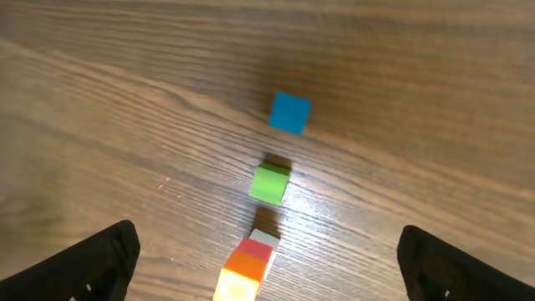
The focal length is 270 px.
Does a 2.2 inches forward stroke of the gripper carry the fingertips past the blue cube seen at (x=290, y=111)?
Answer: nope
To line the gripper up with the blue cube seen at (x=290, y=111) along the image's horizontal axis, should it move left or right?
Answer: right
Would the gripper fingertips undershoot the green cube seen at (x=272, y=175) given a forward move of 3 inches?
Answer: yep
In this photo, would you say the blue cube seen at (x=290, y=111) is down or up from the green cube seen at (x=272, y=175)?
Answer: up
